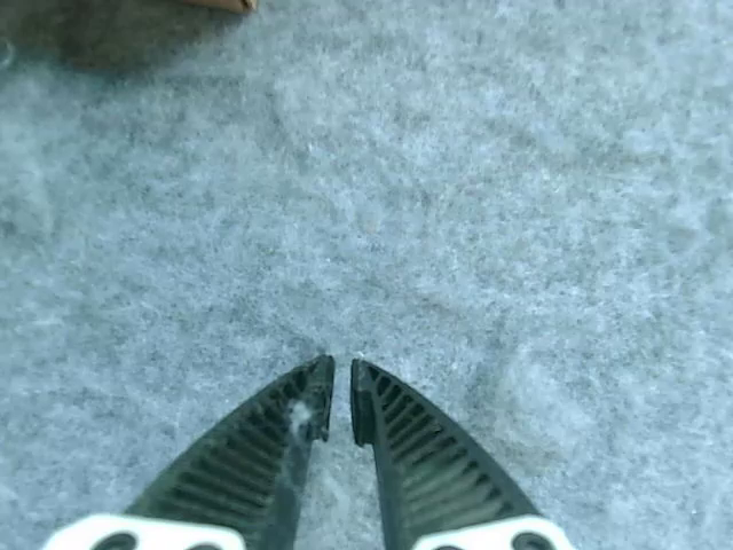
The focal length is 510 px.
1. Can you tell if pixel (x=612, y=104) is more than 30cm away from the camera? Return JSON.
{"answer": false}
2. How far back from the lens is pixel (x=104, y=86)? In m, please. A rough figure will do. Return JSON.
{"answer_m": 0.14}
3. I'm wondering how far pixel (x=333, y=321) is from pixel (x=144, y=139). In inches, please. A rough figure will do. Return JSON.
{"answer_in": 3}
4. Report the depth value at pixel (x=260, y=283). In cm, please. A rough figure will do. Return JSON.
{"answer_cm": 14}
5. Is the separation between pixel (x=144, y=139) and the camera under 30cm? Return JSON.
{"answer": true}
